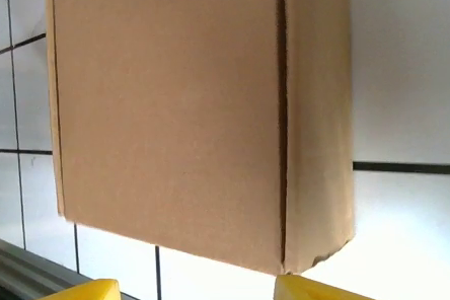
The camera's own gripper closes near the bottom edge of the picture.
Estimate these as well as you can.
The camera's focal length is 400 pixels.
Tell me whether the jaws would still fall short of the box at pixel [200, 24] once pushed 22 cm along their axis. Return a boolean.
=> False
